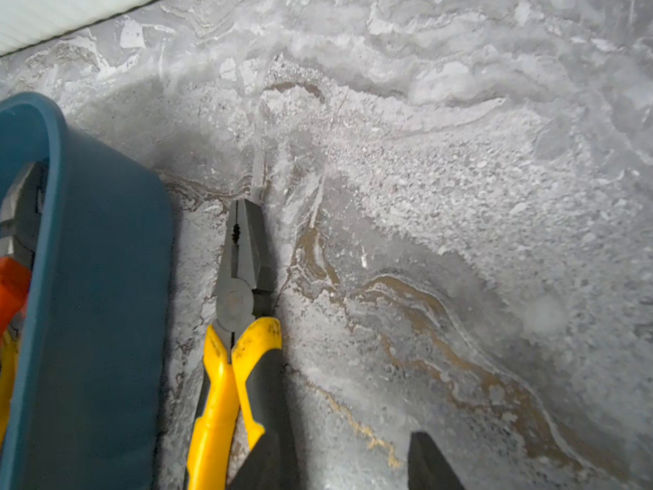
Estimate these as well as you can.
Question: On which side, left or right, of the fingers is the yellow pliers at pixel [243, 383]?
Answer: Left

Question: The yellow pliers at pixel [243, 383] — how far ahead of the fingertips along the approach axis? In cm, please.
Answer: 4.0 centimetres

